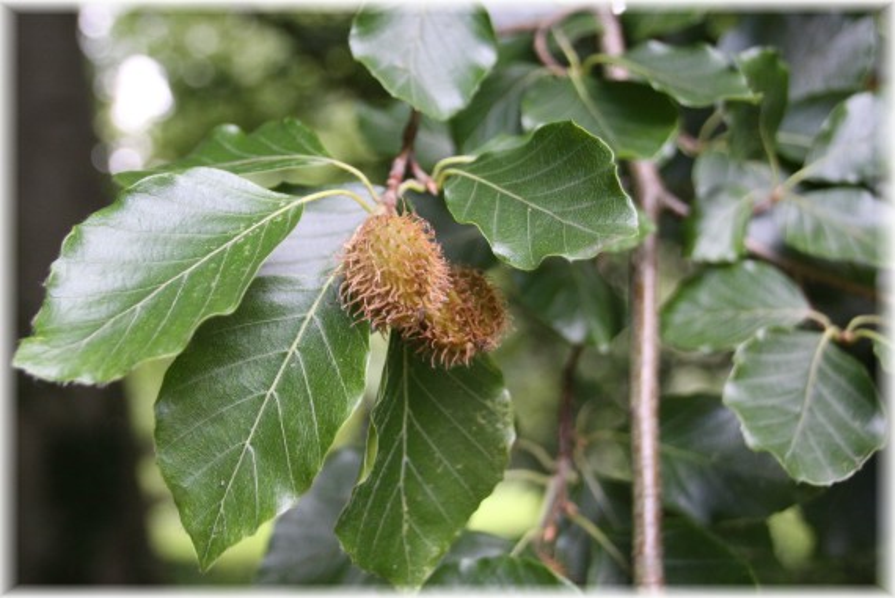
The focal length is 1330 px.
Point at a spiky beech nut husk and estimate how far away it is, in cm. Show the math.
Pixel: (393, 270)
Endpoints: (383, 328), (404, 214)
Apparent span = √((404 − 383)² + (328 − 214)²) = 116 px
Physical span ≈ 2.5 cm
Depth = focal length × physical span / apparent span = 1330 × 2.5 / 116 = 28.7 cm
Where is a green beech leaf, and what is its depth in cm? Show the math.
Pixel: (263, 391)
Endpoints: (200, 561), (347, 200)
Apparent span = √((347 − 200)² + (561 − 200)²) = 390 px
Physical span ≈ 7.9 cm
Depth = focal length × physical span / apparent span = 1330 × 7.9 / 390 = 26.9 cm
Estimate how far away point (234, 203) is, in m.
0.27
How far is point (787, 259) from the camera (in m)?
0.39
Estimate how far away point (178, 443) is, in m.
0.27
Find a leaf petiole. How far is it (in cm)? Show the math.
Pixel: (332, 195)
Endpoints: (299, 198), (374, 209)
Apparent span = √((374 − 299)² + (209 − 198)²) = 76 px
Physical span ≈ 1.6 cm
Depth = focal length × physical span / apparent span = 1330 × 1.6 / 76 = 28.0 cm
